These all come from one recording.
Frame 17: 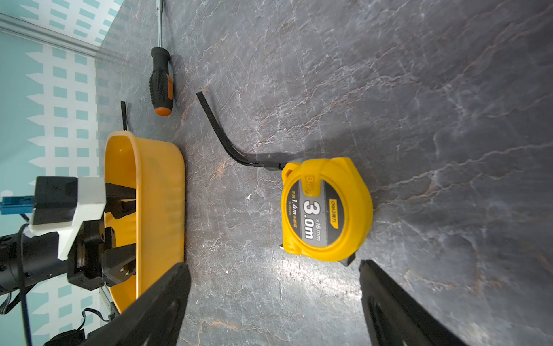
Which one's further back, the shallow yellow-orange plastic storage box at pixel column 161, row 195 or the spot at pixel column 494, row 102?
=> shallow yellow-orange plastic storage box at pixel column 161, row 195
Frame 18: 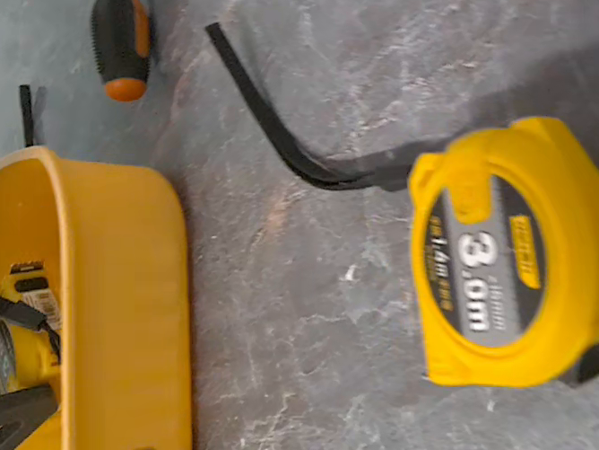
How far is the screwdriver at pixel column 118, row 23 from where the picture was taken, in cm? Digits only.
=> 35.8
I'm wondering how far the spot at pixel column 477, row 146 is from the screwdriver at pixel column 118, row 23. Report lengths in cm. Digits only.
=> 27.1
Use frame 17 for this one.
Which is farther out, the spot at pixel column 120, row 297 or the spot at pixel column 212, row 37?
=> spot at pixel column 120, row 297
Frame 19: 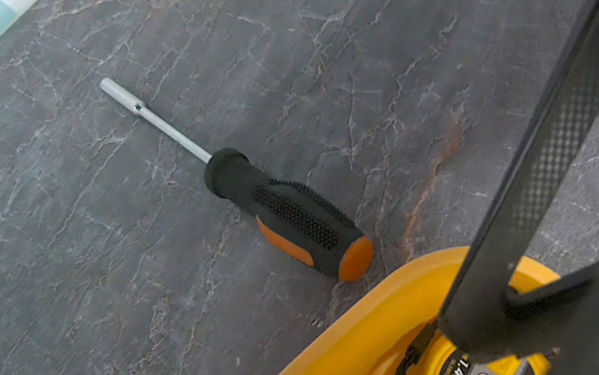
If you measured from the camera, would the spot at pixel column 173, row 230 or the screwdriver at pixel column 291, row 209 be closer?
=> screwdriver at pixel column 291, row 209
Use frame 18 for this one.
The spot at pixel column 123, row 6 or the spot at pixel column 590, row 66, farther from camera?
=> spot at pixel column 123, row 6
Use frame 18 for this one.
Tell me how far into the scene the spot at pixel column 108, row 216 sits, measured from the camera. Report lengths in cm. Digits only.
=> 31.2
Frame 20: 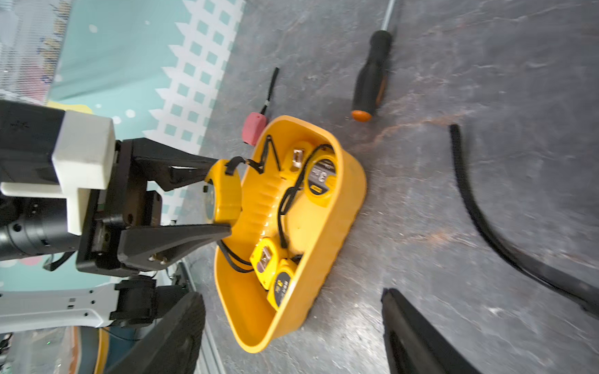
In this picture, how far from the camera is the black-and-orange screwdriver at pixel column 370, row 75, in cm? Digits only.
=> 25.3
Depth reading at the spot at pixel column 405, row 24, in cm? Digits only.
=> 26.5
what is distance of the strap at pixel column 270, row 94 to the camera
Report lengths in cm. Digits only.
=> 44.9
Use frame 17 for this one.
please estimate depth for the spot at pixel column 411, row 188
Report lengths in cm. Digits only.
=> 11.6
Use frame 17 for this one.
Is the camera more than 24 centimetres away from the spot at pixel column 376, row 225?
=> no
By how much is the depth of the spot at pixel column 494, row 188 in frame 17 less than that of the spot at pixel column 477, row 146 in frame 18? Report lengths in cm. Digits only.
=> 5.3
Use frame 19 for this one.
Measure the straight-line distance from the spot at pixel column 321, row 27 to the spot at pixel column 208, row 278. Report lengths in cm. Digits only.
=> 14.8
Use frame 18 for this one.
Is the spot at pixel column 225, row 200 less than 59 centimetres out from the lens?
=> yes
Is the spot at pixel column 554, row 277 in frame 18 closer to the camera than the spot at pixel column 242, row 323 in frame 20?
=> yes
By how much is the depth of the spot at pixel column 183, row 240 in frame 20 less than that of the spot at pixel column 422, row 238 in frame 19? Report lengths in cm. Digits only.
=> 5.7
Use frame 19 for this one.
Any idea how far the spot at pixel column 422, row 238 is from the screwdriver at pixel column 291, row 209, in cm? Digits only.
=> 6.5
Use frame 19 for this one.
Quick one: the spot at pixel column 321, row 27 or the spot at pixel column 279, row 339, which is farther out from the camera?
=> spot at pixel column 321, row 27
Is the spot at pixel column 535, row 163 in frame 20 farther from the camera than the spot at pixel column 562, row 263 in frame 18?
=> yes
